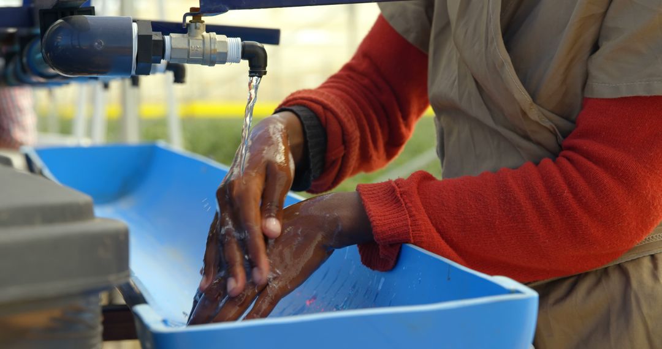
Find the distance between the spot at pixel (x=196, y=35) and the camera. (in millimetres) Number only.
991
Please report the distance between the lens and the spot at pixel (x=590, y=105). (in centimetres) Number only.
108.9
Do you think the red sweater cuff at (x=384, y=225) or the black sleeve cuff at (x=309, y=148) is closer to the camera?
red sweater cuff
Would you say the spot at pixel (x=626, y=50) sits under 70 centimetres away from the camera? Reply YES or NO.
NO
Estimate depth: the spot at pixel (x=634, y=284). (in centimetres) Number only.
111.4
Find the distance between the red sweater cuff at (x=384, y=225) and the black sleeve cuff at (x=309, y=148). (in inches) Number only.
11.0
